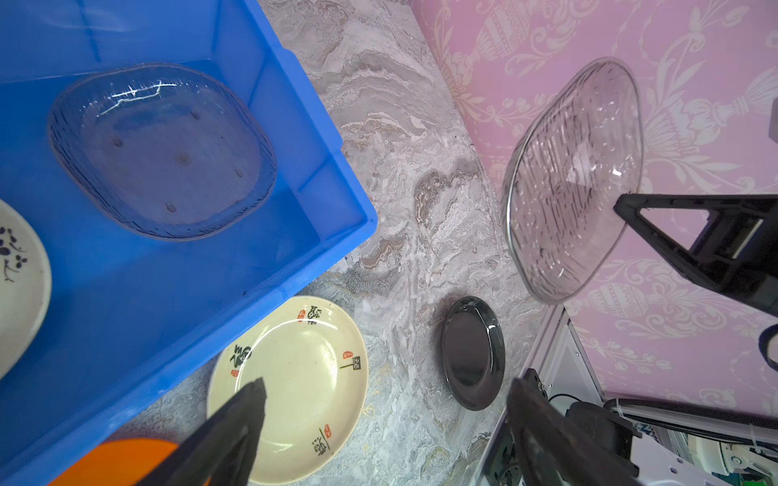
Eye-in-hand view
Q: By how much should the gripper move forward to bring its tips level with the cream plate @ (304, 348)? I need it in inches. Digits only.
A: 5.7
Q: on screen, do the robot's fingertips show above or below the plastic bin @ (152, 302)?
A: Below.
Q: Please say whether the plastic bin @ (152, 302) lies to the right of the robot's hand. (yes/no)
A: No.
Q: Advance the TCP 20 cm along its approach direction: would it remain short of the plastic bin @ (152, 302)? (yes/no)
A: No.
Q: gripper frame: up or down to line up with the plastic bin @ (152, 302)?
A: down
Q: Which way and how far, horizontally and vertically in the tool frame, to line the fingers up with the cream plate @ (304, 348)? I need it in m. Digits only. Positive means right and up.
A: -0.083, -0.135
